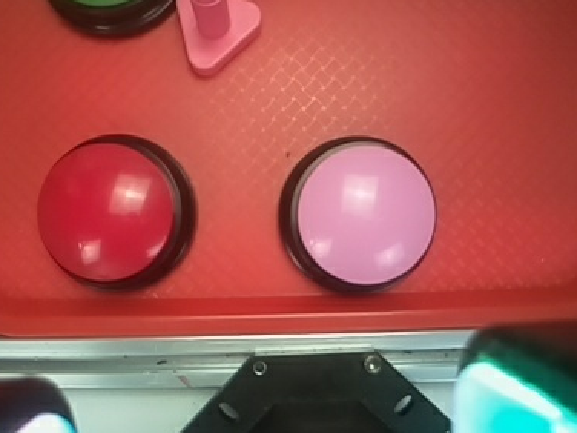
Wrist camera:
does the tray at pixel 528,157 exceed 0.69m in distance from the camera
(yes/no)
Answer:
no
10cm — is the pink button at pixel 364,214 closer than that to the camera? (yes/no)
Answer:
no
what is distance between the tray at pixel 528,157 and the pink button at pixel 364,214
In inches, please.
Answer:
4.6
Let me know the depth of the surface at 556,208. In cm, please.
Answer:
29.9
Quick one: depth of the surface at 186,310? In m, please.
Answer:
0.277
